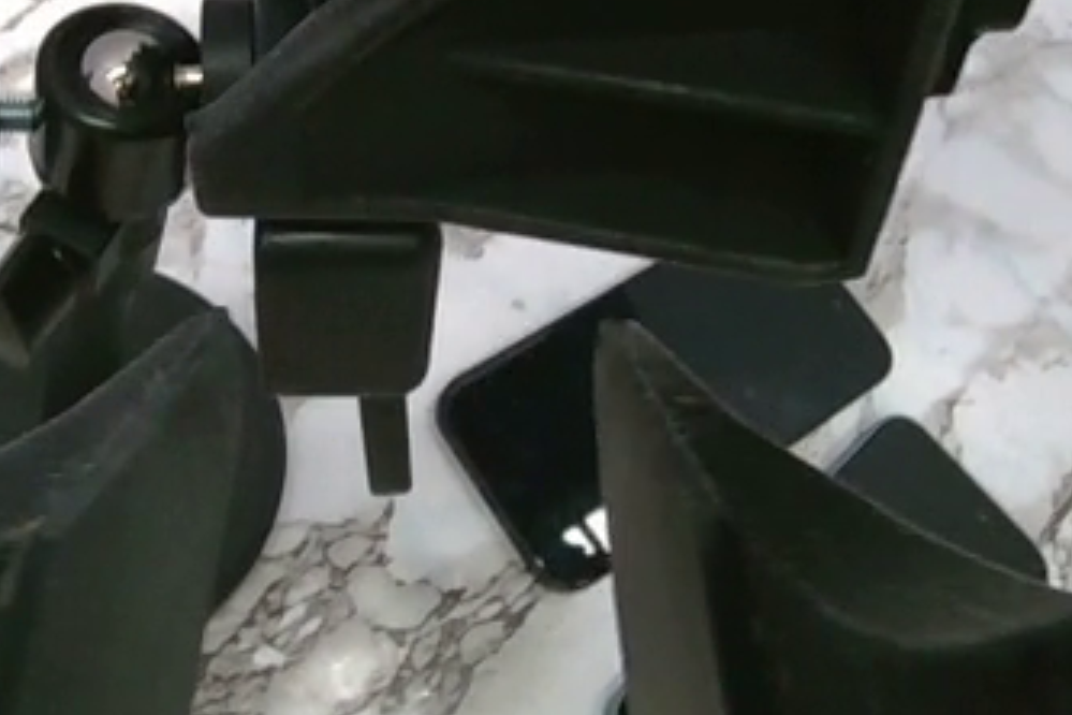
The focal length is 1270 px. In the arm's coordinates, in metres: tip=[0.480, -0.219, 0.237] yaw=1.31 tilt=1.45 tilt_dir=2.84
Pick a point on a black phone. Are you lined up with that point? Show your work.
Black phone: pixel (787, 355)
Going straight down, the gripper lands at: (236, 699)
Gap right in the picture: about 0.166 m
Gap up in the picture: about 0.111 m
Picture right, in the arm's axes = (cos(yaw), sin(yaw)) = (cos(1.31), sin(1.31)) = (0.258, 0.966)
Picture up, in the arm's axes = (-sin(yaw), cos(yaw)) = (-0.966, 0.258)
Move = gap right * picture right + gap up * picture up = 0.166 * (0.258, 0.966) + 0.111 * (-0.966, 0.258) = (-0.064, 0.189) m
Target = tip + move = (0.480, -0.219) + (-0.064, 0.189) = (0.416, -0.030) m
Length of the move = sqrt((-0.064)^2 + 0.189^2) = 0.200 m
Lined up (within 0.02 m)? 0.200 >= 0.02, so no
